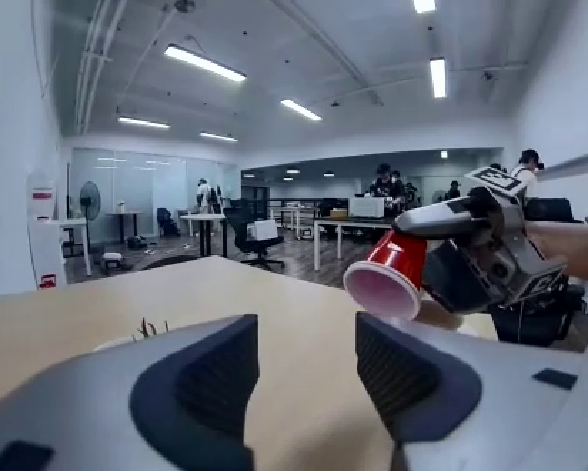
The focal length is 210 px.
- The surface at <431, 123> or the surface at <327, 29>: which one is nearer the camera?
- The surface at <327, 29> sits closer.
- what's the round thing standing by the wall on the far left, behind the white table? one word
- fan
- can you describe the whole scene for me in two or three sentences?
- it's a big open workspace with white walls, long ceiling lights and a dark floor, with desks, chairs and a few people in the background. up front there's a light wood table with the dark-tipped jaws of a gripper over it. on the right, another gripper is holding a red cup with a white inside.
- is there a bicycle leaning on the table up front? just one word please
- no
- What's the distance to the surface at <173, 130> from the camera position? Round it.
- That's 502 centimetres.
- Which is at a greater distance from the camera, the surface at <110, 201> or the cup at <391, 274>?
- Farther: the surface at <110, 201>
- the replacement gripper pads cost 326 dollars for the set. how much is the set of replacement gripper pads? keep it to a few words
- 326 dollars
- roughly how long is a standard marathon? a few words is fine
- about 42.2 kilometers
- Is the surface at <343, 39> located more distant from the camera compared to the surface at <190, 199>? (yes/no)
- no
